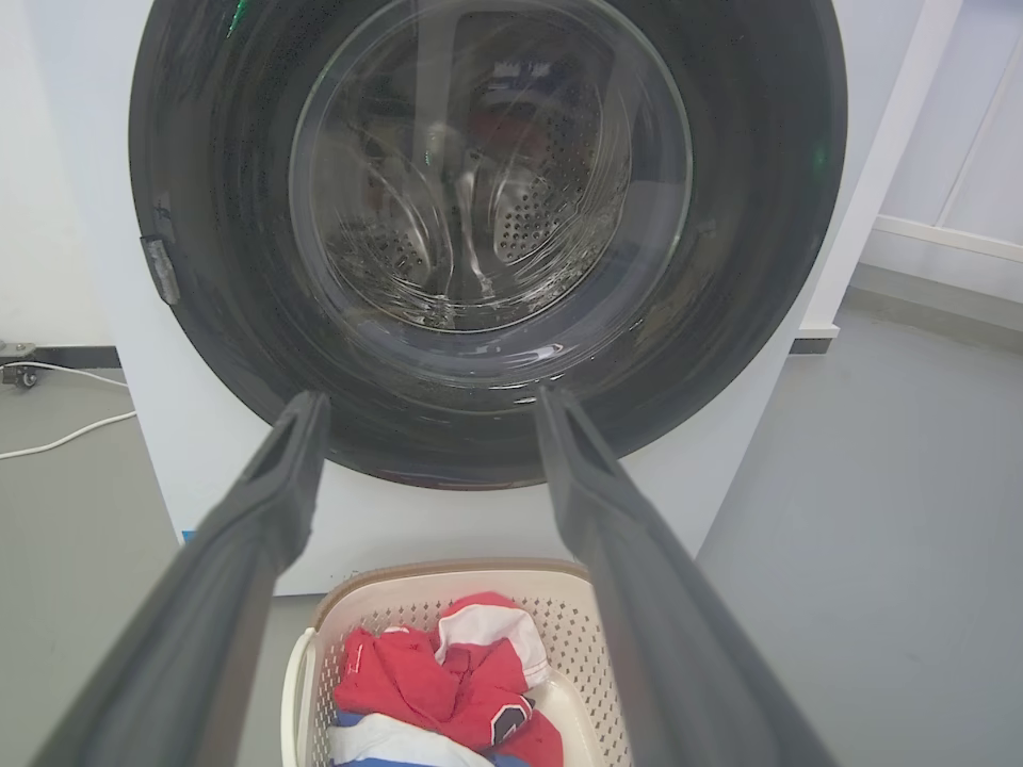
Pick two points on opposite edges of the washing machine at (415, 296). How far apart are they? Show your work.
Physical span ≈ 55.6 cm
Edges: (101, 296), (807, 296)
Span in the image = 807 - 101 = 706 px
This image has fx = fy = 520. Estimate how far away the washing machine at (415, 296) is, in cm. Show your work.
Depth = focal length * physical span / span in the image = 520 * 55.6 / 706 = 41.0 cm
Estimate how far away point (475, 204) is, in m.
0.440
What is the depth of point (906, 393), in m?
1.116
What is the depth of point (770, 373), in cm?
50.6
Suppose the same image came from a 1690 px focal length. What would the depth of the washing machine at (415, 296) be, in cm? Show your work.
Depth = focal length * physical span / span in the image = 1690 * 55.6 / 706 = 133.1 cm
